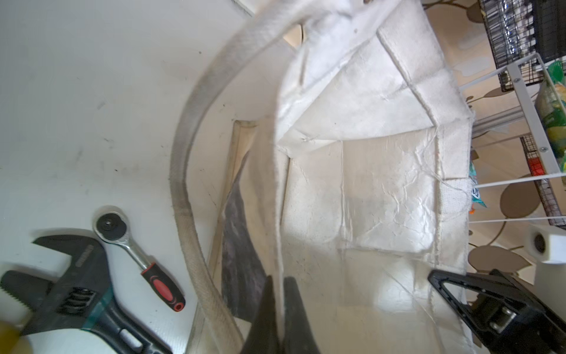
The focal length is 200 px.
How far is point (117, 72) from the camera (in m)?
0.28
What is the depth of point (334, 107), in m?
0.21
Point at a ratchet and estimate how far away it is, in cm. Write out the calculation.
Position in the image: (110, 226)
Edge pixels: (101, 213), (182, 308)
Span in pixels = √((182 - 101)² + (308 - 213)²) = 125 px
True span ≈ 14.5 cm
Distance from the camera = focal length · true span / span in pixels = 200 · 14.5 / 125 = 23.2 cm
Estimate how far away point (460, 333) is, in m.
0.24
